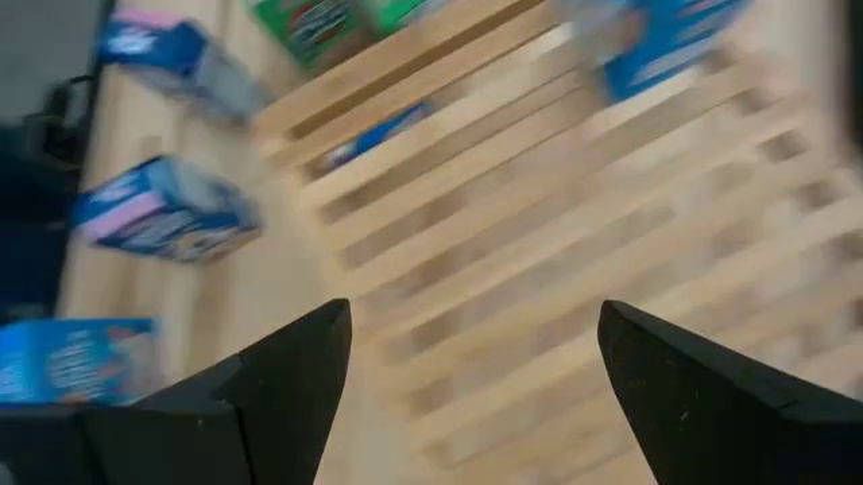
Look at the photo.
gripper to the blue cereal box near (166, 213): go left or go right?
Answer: left
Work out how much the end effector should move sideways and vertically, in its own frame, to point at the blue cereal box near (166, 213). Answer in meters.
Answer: left: 0.203; down: 0.033
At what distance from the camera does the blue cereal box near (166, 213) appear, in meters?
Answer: 0.311
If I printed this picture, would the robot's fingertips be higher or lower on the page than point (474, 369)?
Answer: higher
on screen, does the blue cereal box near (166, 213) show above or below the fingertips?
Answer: above
